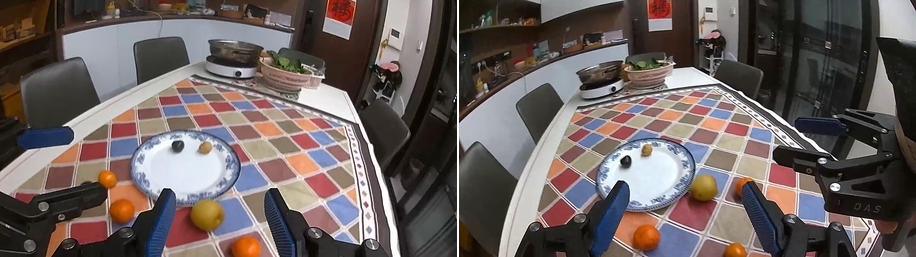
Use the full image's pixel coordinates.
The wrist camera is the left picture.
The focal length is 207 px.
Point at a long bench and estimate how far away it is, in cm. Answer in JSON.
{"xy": [149, 88], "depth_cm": 73.1}
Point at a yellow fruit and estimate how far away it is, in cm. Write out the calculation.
Pixel: (206, 214)
Endpoints: (191, 223), (222, 207)
Apparent size = √((222 - 191)² + (223 - 207)²) = 35 px
Actual size ≈ 4.9 cm
Depth = focal length × actual size / apparent size = 207 × 4.9 / 35 = 29.0 cm
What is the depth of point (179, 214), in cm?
31.3
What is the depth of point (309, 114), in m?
0.697
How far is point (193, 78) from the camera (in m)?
0.851
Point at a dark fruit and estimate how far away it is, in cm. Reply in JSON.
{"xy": [178, 146], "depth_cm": 43.0}
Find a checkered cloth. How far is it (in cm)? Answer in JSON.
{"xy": [284, 140], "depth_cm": 52.7}
